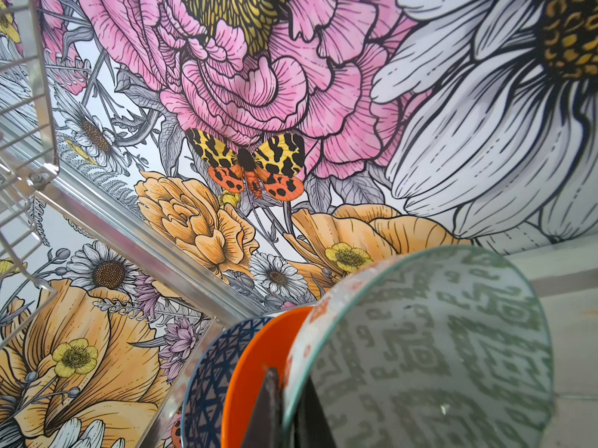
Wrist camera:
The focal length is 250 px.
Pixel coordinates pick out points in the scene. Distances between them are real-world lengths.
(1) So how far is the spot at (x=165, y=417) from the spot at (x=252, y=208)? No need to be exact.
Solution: 235 mm
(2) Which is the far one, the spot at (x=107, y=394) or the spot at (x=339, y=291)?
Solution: The spot at (x=107, y=394)
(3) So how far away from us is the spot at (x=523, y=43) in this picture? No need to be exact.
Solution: 152 mm
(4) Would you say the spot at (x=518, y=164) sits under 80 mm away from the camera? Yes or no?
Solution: No
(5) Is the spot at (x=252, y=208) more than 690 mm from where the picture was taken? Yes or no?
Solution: No
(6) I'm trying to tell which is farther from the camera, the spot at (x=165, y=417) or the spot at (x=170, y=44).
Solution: The spot at (x=170, y=44)
